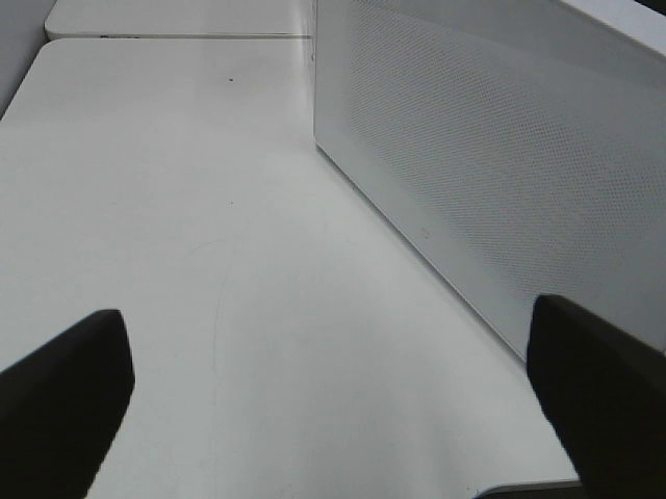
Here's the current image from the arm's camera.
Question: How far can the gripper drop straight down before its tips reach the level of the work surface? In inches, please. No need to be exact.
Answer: The tool tip's height over the work surface is 10 inches.

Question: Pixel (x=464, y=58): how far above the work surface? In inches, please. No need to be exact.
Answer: Pixel (x=464, y=58) is 8 inches above the work surface.

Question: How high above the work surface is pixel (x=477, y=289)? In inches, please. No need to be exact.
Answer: Measured up from the work surface, pixel (x=477, y=289) is at 1 inch.

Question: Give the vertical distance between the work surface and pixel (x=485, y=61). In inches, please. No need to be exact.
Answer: Pixel (x=485, y=61) is 8 inches above the work surface.

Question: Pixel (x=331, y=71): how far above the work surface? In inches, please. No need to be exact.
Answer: Pixel (x=331, y=71) is 4 inches above the work surface.

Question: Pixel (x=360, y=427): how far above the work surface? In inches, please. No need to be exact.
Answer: Relative to the work surface, the height of pixel (x=360, y=427) is 0 inches.

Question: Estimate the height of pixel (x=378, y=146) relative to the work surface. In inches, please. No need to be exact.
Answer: Measured up from the work surface, pixel (x=378, y=146) is at 3 inches.

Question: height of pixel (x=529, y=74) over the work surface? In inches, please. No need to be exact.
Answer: Measured up from the work surface, pixel (x=529, y=74) is at 8 inches.

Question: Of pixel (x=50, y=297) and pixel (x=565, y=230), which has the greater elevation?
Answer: The one that's higher is pixel (x=565, y=230).

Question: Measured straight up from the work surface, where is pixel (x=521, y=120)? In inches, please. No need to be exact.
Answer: Measured up from the work surface, pixel (x=521, y=120) is at 7 inches.

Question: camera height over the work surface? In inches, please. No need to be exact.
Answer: The camera is 15 inches above the work surface.

